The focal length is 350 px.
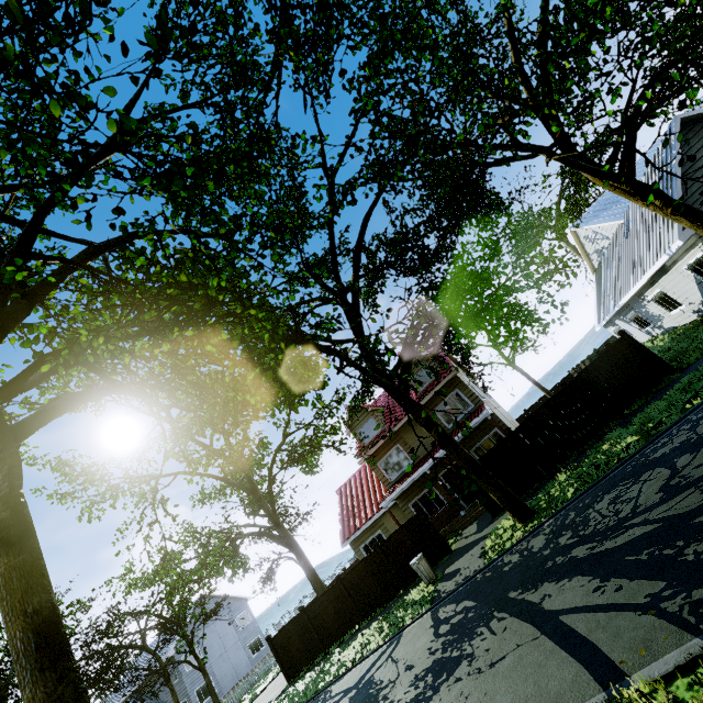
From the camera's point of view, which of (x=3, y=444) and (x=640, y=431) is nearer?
(x=3, y=444)

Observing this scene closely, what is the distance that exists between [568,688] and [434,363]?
1793 cm

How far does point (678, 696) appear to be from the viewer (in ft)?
10.3

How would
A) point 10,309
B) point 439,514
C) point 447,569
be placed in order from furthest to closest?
1. point 439,514
2. point 447,569
3. point 10,309

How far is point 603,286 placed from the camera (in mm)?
25781

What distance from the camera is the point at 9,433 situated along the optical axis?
6176 mm

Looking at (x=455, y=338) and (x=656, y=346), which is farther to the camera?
(x=656, y=346)

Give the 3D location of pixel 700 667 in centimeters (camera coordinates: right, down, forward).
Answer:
(300, 271, 302)

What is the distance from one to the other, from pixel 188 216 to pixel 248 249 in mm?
1483

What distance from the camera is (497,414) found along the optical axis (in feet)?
64.8

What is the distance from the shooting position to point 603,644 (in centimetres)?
436

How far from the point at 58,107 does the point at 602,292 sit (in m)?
30.9

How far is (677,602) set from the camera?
4.07 metres

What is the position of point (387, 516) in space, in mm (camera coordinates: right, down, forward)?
(2288, 10597, 22531)

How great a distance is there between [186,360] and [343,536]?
56.5 feet

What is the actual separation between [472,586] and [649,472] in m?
5.51

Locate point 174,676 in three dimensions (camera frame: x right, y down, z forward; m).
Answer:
(-17.00, 31.11, 33.69)

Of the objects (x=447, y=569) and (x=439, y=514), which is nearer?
(x=447, y=569)

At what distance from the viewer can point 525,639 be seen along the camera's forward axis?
5.70 m

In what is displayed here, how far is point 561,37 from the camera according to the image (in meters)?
6.76

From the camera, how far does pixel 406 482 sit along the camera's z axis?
63.3 feet

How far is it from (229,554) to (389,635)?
993 centimetres

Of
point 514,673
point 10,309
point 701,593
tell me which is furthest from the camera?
point 10,309
